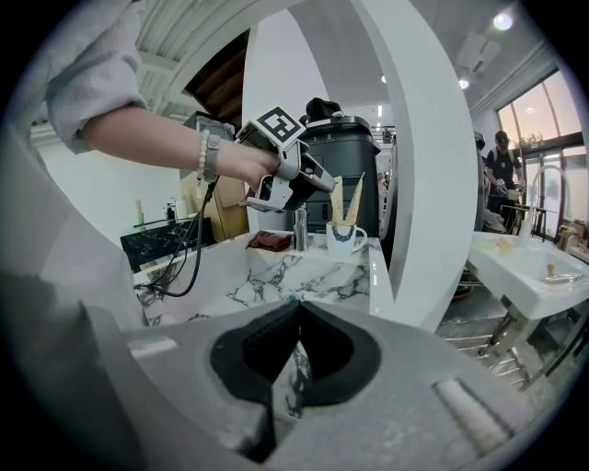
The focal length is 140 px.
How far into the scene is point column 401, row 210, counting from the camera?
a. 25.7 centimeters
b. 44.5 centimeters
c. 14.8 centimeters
b
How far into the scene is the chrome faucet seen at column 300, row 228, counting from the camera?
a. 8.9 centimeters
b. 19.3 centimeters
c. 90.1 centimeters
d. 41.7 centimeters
d
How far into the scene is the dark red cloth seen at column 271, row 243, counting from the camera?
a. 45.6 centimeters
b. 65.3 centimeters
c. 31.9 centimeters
a
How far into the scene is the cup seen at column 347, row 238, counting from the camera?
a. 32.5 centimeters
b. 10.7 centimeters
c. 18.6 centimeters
a
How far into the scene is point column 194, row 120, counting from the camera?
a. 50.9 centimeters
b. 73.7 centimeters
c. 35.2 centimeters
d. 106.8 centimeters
d
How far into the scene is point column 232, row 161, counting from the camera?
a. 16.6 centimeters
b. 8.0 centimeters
a
